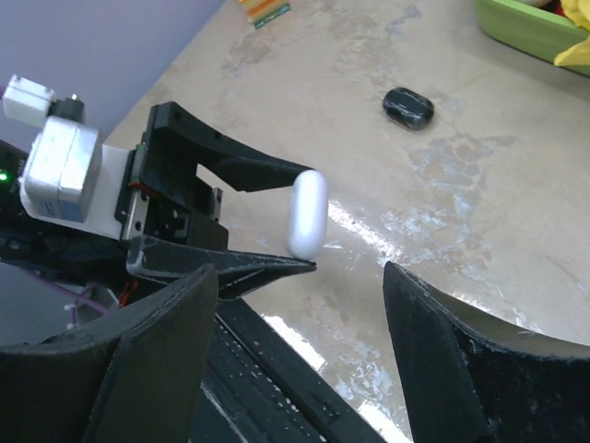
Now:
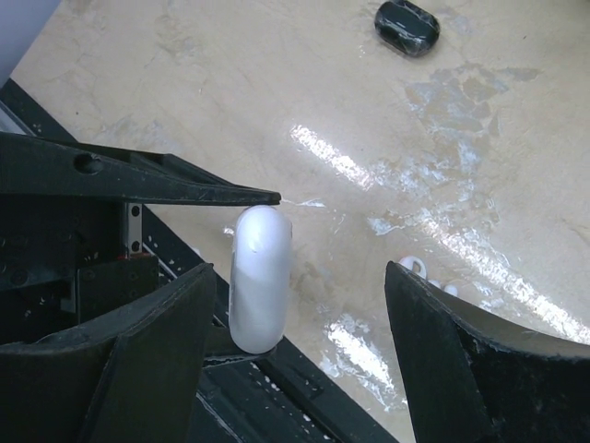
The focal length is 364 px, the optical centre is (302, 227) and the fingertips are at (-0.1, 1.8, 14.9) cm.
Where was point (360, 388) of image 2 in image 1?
[372, 410]
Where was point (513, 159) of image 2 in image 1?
[501, 207]
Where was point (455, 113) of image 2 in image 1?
[450, 172]
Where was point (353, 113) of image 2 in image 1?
[366, 173]
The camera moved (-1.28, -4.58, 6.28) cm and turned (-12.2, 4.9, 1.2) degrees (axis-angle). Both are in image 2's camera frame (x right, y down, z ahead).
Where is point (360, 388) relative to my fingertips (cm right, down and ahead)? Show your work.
Same point in image 1: (372, 410)
Lens distortion: small
Corrected for the turn = (372, 410) rotated by (12.2, -4.9, -1.2) degrees = (339, 318)
Shift in y = 318 − 388 = -70 px
Pixels from centre = 318 − 227 = 91 px
Depth = (focal length × move down − pixels from centre × move ahead) / shift = (364 × (-4.58) − 91 × 6.28) / (-70) = (-1667.12 − 571.48) / (-70) = -2238.6 / (-70) = 32.0 cm
Right of the camera ≈ 5.2 cm
Down from the camera ≈ 14.3 cm
Offset = (right, down, depth) − fingertips = (5.2, 14.3, 32.0) − (-0.1, 1.8, 14.9) = (5.3, 12.5, 17.1) cm
Is that point where the fingertips would close? no
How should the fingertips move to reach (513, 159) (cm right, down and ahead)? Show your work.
Same point in image 1: (501, 207)
Lens distortion: small
Corrected for the turn = (501, 207) rotated by (12.2, -4.9, -1.2) degrees = (467, 126)
Shift in x = 467 − 513 = -46 px
Pixels from centre = 467 − 302 = 165 px
Depth = (focal length × move right − pixels from centre × move ahead) / shift = (364 × (-1.28) − 165 × 6.28) / (-46) = (-465.92 − 1036.2) / (-46) = -1502.12 / (-46) = 32.7 cm
Right of the camera ≈ 19.2 cm
Down from the camera ≈ -6.2 cm
Offset = (right, down, depth) − fingertips = (19.2, -6.2, 32.7) − (-0.1, 1.8, 14.9) = (19.3, -8.0, 17.8) cm
Is that point where the fingertips would close? no
